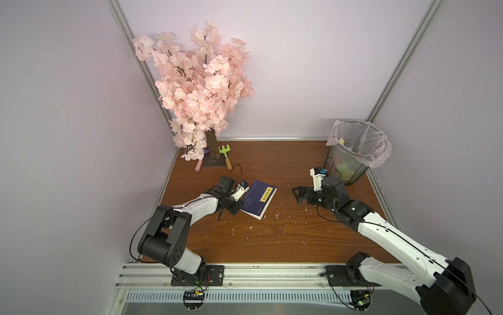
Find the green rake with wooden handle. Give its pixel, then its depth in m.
(224, 150), 1.164 m
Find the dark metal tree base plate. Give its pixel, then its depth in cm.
(210, 159), 113.1 cm
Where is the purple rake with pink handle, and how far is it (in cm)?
(198, 167), 108.1 cm
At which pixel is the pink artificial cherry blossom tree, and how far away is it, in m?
(205, 81), 0.627 m
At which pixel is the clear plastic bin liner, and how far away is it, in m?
(367, 143), 0.936 m
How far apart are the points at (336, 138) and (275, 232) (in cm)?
50.8
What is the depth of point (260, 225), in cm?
88.0
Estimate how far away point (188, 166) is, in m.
1.108
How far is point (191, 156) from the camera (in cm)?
76.0
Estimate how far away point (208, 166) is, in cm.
110.9
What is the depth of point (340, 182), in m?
0.587
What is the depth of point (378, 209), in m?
0.945
